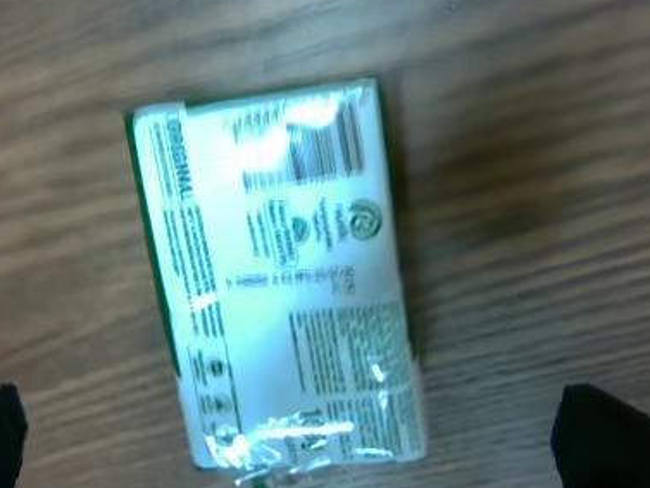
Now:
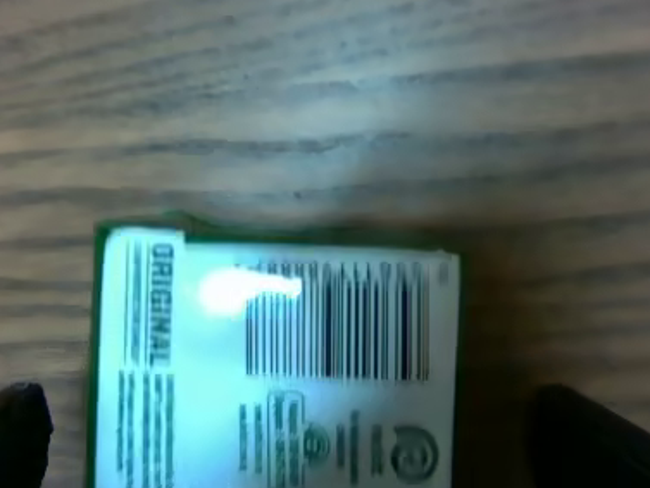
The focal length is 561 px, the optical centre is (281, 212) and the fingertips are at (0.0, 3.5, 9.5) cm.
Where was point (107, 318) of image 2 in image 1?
[146, 177]
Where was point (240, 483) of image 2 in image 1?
[257, 265]
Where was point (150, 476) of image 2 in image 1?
[198, 272]
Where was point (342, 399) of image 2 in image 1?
[311, 194]
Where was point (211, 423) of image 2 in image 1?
[230, 230]
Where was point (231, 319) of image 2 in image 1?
[229, 159]
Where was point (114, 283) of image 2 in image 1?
[146, 151]
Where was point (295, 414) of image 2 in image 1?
[283, 212]
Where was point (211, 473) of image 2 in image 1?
[237, 262]
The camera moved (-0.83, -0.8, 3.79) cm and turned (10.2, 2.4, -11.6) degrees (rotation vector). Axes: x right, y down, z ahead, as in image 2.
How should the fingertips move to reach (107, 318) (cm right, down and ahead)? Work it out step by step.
In image 1: (146, 177)
Lens distortion: small
Corrected for the turn = (146, 177) rotated by (-10.2, -2.4, 11.6) degrees = (121, 247)
Disparity in y = 247 - 318 = -71 px
Pixels from centre = 247 - 212 = 35 px
Depth = (focal length * move down - pixels from centre * move ahead) / disparity = (561 * (-0.8) - 35 * 3.79) / (-71) = (-448.8 - 132.65) / (-71) = -581.45 / (-71) = 8.2 cm
Right of the camera = (x - centre x) * depth / focal length = (107 - 281) * 8.2 / 561 = -2.5 cm
Down from the camera = (y - centre y) * depth / focal length = (318 - 212) * 8.2 / 561 = 1.5 cm
Offset = (right, down, depth) - fingertips = (-2.5, 1.5, 8.2) - (0.0, 3.5, 9.5) = (-2.5, -2.0, -1.3) cm
Between the fingers? no
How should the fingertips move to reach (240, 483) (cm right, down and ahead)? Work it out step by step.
In image 1: (257, 265)
Lens distortion: small
Corrected for the turn = (257, 265) rotated by (-10.2, -2.4, 11.6) degrees = (211, 360)
Disparity in y = 360 - 483 = -123 px
Pixels from centre = 360 - 212 = 148 px
Depth = (focal length * move down - pixels from centre * move ahead) / disparity = (561 * (-0.8) - 148 * 3.79) / (-123) = (-448.8 - 560.92) / (-123) = -1009.72 / (-123) = 8.2 cm
Right of the camera = (x - centre x) * depth / focal length = (240 - 281) * 8.2 / 561 = -0.6 cm
Down from the camera = (y - centre y) * depth / focal length = (483 - 212) * 8.2 / 561 = 4.0 cm
Offset = (right, down, depth) - fingertips = (-0.6, 4.0, 8.2) - (0.0, 3.5, 9.5) = (-0.6, 0.5, -1.3) cm
Between the fingers? yes
